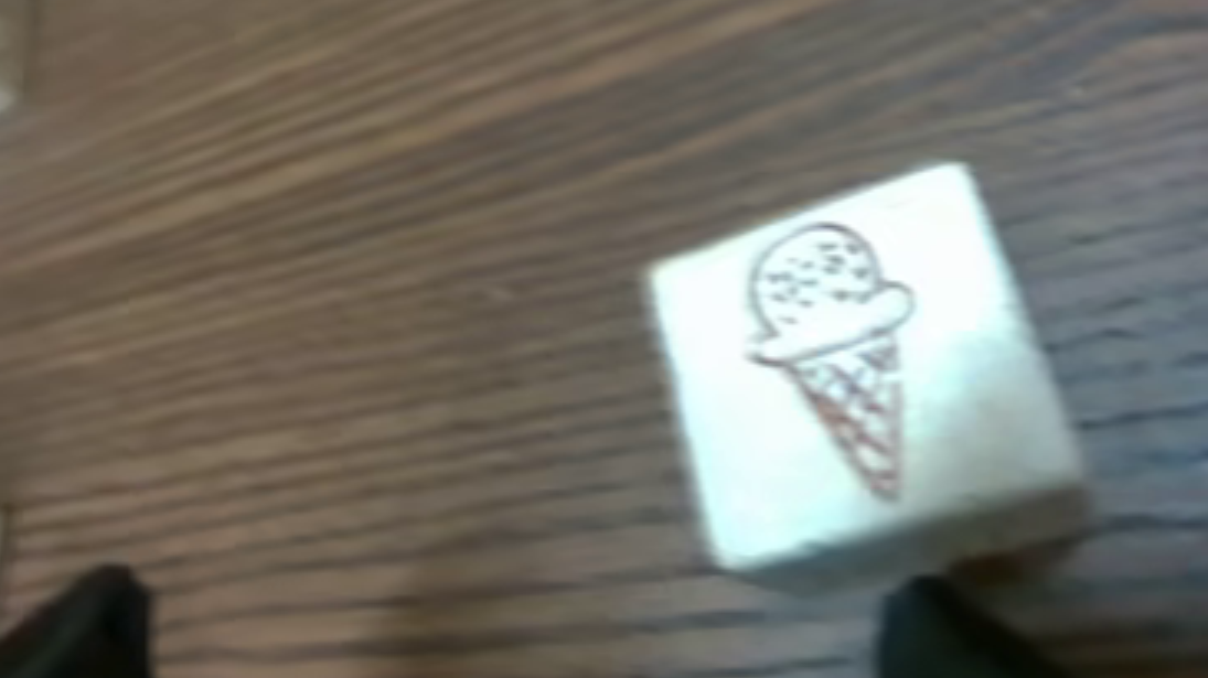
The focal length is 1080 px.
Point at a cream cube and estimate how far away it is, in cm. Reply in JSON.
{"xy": [878, 438], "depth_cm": 8.6}
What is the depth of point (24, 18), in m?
0.217
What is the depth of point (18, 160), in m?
0.203
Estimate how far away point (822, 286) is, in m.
0.093
